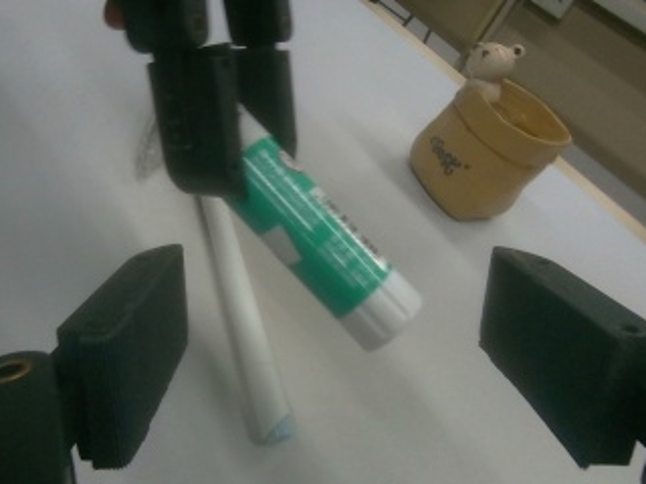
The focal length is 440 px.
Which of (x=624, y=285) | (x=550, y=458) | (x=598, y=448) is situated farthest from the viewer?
(x=624, y=285)

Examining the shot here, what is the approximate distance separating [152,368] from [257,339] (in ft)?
0.378

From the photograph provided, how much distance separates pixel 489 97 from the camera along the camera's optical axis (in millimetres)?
293

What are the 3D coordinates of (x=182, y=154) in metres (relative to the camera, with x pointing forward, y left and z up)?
(0.121, 0.040, 0.025)

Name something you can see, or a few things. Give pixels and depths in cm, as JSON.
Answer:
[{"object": "thin white pen", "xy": [241, 303], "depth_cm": 19.6}, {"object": "glue stick", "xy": [321, 232], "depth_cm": 13.0}]

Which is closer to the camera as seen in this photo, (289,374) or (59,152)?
(289,374)

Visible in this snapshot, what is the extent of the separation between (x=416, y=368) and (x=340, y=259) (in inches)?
4.61

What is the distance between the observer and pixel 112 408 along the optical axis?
6.1cm

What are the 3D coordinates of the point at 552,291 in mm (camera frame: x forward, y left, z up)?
(80, -41, -9)

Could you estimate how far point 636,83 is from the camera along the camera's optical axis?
1437mm

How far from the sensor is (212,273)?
0.692ft

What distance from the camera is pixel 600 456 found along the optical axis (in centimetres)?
7.3

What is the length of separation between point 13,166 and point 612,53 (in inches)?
68.48

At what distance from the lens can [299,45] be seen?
0.420 metres

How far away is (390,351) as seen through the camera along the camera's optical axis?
0.223 metres

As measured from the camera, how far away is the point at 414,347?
0.231m

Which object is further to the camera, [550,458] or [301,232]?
[550,458]
